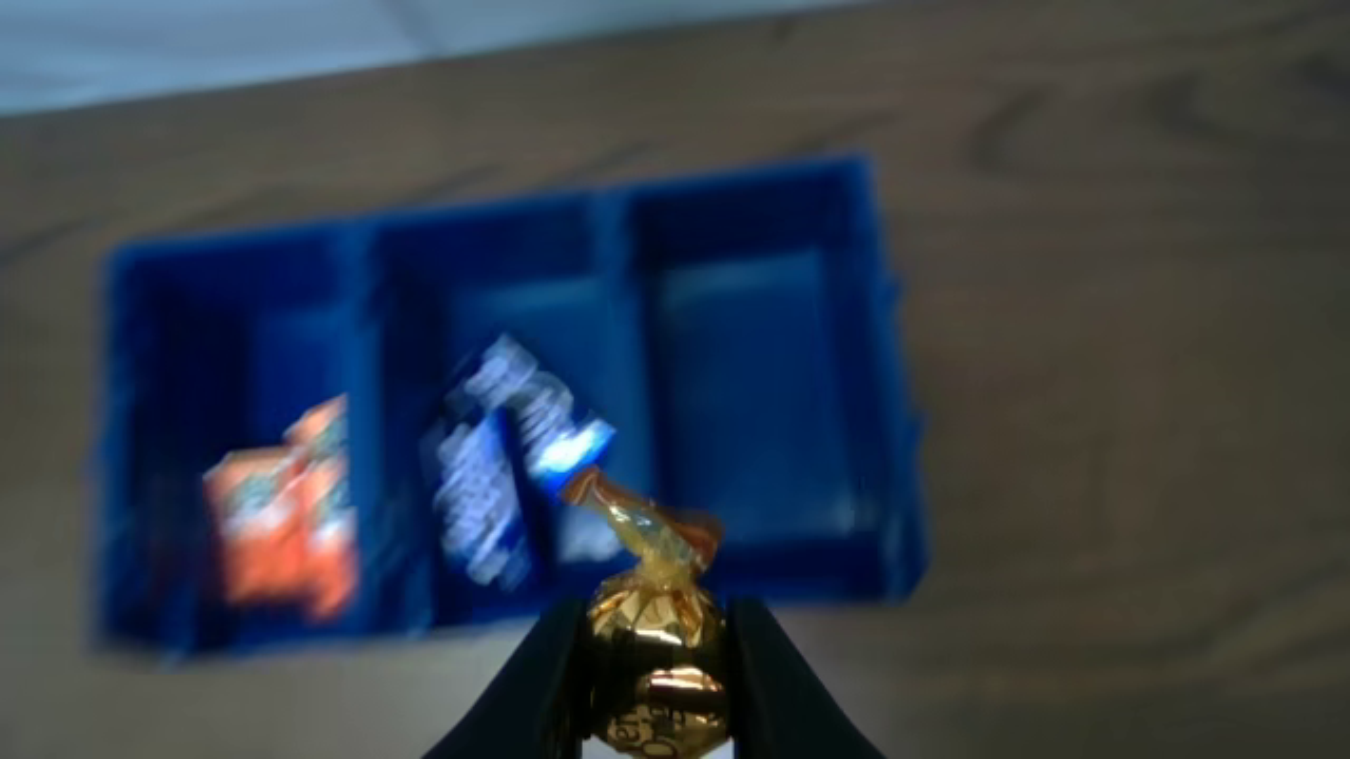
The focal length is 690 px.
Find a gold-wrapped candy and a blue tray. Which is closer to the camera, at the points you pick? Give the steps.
Gold-wrapped candy: at (654, 614), depth ≈ 8.4 cm
Blue tray: at (690, 292), depth ≈ 33.8 cm
Comparison: 8.4 < 33.8
Closer: gold-wrapped candy
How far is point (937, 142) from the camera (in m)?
0.349
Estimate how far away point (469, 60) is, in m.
0.373
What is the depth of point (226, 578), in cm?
29.6
